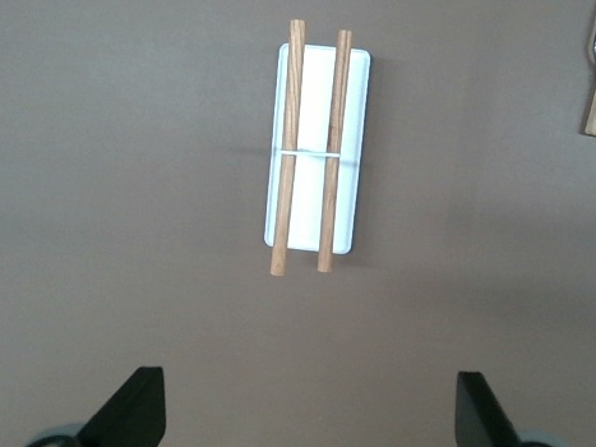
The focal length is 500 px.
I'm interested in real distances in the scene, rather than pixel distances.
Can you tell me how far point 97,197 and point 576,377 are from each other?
63.6cm

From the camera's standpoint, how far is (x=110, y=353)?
0.66m

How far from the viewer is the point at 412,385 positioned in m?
0.62

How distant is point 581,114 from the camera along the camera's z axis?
544 mm

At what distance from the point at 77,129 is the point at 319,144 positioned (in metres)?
0.30

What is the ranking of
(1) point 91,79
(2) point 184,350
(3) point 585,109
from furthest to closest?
(2) point 184,350
(1) point 91,79
(3) point 585,109

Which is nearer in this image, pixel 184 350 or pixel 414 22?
pixel 414 22

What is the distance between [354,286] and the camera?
1.999 ft

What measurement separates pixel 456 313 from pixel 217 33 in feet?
1.45

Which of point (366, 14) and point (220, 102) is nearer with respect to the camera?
point (366, 14)

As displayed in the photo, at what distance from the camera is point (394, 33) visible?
0.56m

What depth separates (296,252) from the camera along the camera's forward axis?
611 mm

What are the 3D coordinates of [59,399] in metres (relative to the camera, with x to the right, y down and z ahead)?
(-0.311, 0.230, 0.680)

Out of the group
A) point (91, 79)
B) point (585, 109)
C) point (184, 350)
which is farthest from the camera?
point (184, 350)

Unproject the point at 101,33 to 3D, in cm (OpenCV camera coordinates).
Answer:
(-23.1, -22.4, 59.8)

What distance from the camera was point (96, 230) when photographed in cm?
63.8

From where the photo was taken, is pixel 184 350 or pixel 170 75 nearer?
pixel 170 75

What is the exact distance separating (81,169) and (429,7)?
0.46 metres

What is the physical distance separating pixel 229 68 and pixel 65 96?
202 mm

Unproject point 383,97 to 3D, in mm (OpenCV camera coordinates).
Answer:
(100, -147, 570)

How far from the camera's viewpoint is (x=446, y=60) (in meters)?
0.56

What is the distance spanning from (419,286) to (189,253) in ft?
0.94

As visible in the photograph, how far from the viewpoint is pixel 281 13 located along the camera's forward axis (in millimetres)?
569
